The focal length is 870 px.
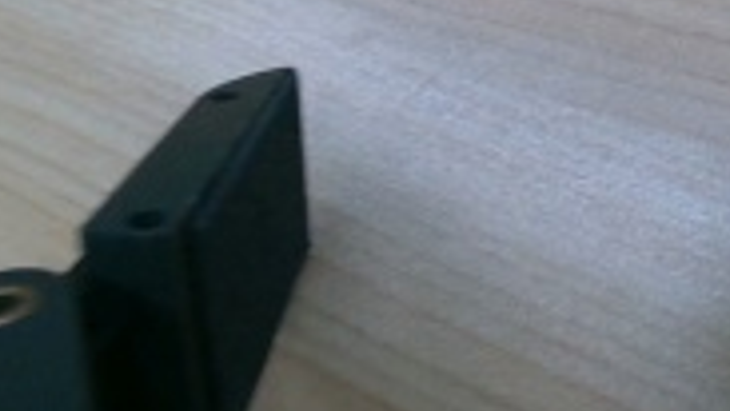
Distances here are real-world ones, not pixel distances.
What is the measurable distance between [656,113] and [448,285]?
35 millimetres

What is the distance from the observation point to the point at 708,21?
11.3 cm

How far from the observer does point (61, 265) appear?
0.113 m

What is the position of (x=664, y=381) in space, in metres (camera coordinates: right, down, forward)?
(0.034, 0.020, 0.098)

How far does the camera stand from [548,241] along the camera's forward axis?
0.105 meters

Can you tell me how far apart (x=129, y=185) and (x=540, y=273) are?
2.01 inches

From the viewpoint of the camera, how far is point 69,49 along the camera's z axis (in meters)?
0.124

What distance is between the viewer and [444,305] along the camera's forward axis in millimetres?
104

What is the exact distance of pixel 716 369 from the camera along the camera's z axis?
9.7 centimetres

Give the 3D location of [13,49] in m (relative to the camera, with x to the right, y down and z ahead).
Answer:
(-0.047, -0.022, 0.125)

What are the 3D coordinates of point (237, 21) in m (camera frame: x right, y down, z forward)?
(-0.017, -0.026, 0.122)

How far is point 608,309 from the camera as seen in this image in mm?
101

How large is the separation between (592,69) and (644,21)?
1.1cm

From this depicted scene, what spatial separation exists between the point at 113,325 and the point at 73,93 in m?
0.061

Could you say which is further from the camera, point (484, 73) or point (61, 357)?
point (484, 73)

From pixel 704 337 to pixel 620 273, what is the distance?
0.47 inches

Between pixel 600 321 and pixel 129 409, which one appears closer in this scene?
pixel 129 409

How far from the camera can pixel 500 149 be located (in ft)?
0.362

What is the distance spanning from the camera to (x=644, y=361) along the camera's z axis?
0.099m
